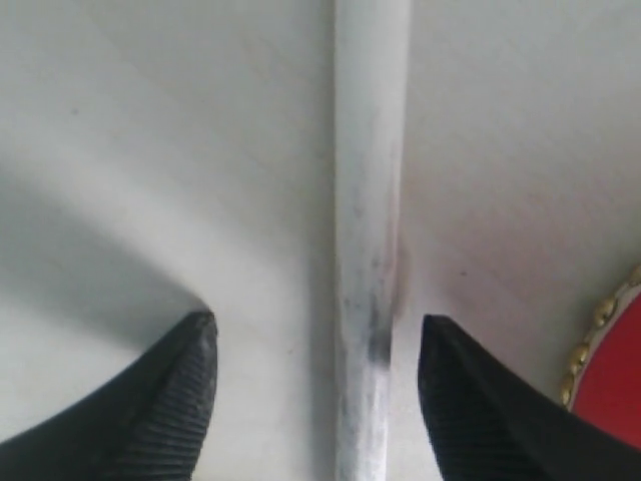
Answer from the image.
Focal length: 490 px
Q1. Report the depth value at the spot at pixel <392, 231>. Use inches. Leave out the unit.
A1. 4.4

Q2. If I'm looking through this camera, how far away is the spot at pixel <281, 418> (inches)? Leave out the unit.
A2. 5.4

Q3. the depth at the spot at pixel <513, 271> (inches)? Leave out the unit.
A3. 5.1

